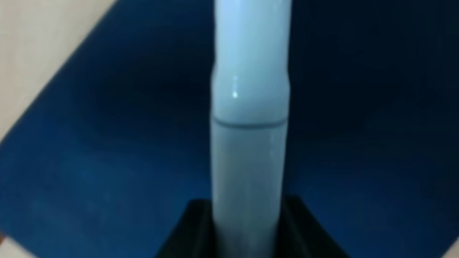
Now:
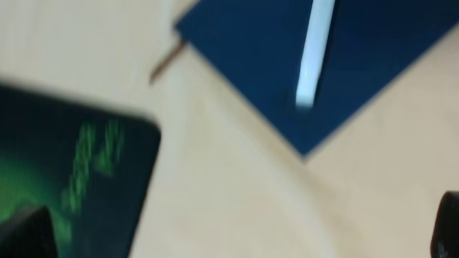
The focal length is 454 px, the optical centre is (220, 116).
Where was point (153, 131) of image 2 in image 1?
out of view
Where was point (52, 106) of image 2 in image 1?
out of view
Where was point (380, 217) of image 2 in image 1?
out of view
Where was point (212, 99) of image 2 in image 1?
out of view
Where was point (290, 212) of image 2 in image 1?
out of view
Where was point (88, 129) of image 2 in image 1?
out of view
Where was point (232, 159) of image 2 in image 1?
out of view
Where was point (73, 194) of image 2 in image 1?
out of view
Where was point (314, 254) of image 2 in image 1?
out of view
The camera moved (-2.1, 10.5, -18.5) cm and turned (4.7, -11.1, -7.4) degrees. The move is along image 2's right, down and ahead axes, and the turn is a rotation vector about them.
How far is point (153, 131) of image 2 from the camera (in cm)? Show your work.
Match in image 1: out of view, so can't triangulate
Depth ≈ 38.8 cm
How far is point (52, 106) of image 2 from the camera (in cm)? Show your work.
Match in image 1: out of view, so can't triangulate
Depth ≈ 40.0 cm
